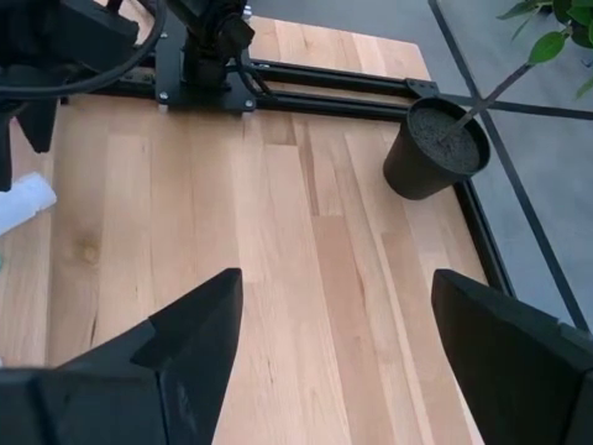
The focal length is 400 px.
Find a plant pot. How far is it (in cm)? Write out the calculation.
Location: (423, 172)
Edge pixels: (411, 108), (449, 184)
Apparent span = √((449 − 411)² + (184 − 108)²) = 85 px
Physical span ≈ 11.2 cm
Distance from the camera = focal length × physical span ÷ apparent span = 400 × 11.2 ÷ 85 = 52.7 cm
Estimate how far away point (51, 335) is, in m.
0.36
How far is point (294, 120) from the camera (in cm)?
57.3
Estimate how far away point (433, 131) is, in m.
0.52
